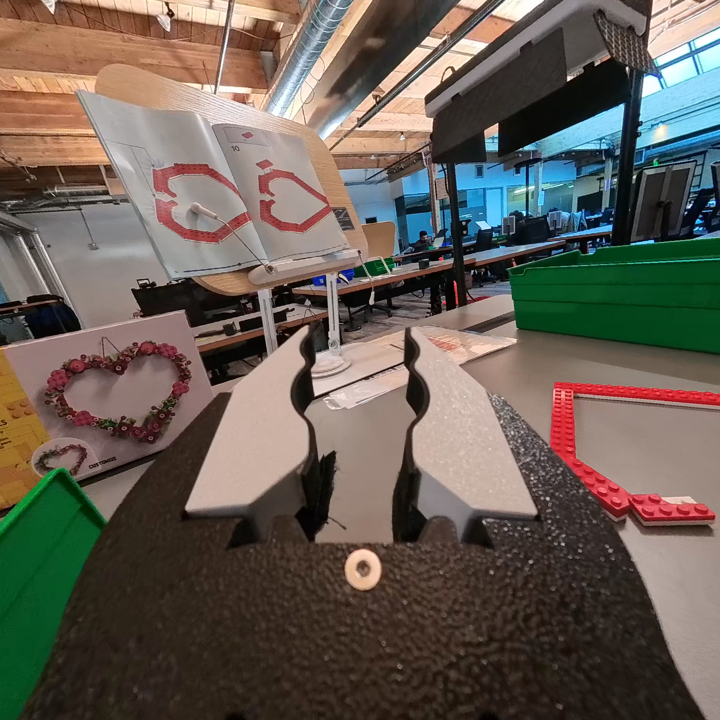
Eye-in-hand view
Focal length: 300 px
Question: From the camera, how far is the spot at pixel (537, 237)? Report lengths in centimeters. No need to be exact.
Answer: 457 centimeters.

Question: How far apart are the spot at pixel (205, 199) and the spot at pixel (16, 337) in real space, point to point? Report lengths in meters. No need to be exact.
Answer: 6.20 meters.

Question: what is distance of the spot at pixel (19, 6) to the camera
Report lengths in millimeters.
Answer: 2615 millimeters.

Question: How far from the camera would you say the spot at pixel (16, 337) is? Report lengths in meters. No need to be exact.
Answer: 4.31 meters.

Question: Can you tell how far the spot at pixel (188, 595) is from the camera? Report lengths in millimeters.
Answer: 47 millimeters.

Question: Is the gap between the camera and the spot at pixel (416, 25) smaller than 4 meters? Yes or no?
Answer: Yes.

